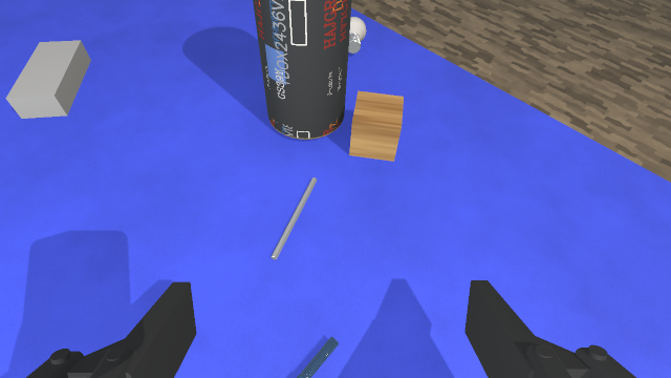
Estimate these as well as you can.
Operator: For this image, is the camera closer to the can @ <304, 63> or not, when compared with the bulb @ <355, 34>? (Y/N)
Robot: Y
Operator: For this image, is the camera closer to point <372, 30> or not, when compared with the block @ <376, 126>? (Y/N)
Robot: N
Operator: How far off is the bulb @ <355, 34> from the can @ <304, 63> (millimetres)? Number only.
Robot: 125
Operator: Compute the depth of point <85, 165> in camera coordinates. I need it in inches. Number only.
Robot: 9.4
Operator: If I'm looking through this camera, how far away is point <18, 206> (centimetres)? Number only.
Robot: 21.9
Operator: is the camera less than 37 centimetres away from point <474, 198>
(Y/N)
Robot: Y
